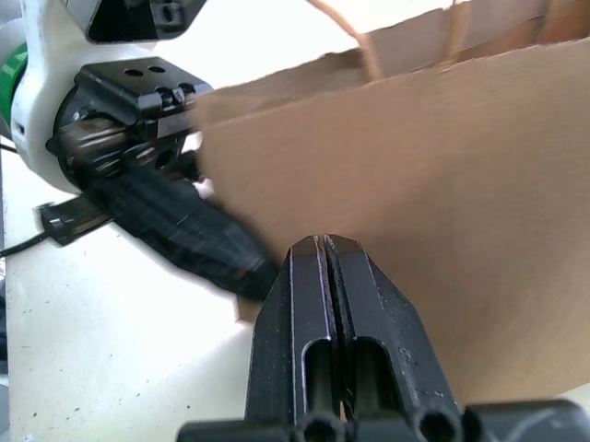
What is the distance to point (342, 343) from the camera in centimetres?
6.4

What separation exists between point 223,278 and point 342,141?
0.161ft

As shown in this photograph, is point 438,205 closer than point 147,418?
Yes

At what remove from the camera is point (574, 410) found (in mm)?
47

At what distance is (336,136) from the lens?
93mm

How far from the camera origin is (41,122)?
0.125 m

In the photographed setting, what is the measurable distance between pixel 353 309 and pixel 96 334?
0.643ft

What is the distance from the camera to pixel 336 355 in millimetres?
62

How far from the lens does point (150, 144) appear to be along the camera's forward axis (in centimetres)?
12.5

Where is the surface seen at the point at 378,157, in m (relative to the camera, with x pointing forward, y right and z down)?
(0.095, 0.023, -0.017)

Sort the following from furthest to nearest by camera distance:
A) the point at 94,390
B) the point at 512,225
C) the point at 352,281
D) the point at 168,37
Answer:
the point at 94,390
the point at 168,37
the point at 512,225
the point at 352,281

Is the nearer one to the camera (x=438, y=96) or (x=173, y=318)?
(x=438, y=96)

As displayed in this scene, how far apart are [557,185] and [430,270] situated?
1.57 inches

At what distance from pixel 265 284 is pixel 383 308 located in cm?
4.4

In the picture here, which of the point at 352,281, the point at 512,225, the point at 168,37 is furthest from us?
the point at 168,37

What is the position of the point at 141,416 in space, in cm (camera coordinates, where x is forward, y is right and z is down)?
(17.7, -7.3, 9.7)

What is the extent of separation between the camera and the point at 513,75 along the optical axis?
0.296ft

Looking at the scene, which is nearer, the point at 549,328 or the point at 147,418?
the point at 549,328

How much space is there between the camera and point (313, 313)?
0.214 feet

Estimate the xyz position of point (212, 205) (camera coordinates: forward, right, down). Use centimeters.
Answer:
(10.6, -2.3, -0.4)

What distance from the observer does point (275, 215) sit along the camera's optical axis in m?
0.102

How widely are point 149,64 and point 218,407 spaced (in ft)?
0.508

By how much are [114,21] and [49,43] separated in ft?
0.071
